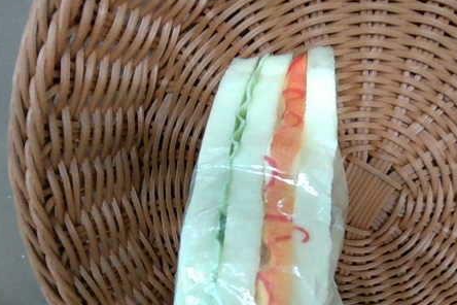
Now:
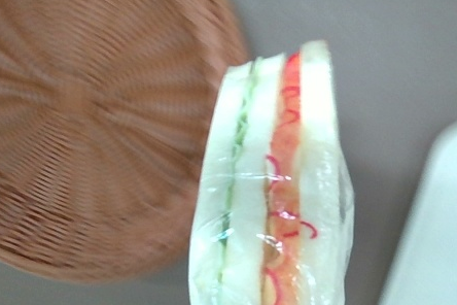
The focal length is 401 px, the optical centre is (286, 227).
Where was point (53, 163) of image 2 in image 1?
hidden
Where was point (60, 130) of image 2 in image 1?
hidden
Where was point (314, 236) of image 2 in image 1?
moved
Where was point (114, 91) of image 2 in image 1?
[424, 203]
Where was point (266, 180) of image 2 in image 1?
moved
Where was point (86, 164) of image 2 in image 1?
hidden
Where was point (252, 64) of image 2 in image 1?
moved
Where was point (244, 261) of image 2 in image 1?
moved
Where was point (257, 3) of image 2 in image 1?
out of view
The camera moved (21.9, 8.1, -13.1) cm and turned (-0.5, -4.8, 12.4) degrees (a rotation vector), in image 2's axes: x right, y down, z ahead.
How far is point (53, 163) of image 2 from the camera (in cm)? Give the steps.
Same point in image 1: hidden, so can't triangulate
Estimated depth: about 34.6 cm
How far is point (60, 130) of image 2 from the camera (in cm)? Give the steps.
Same point in image 1: hidden, so can't triangulate
Estimated depth: about 33.6 cm
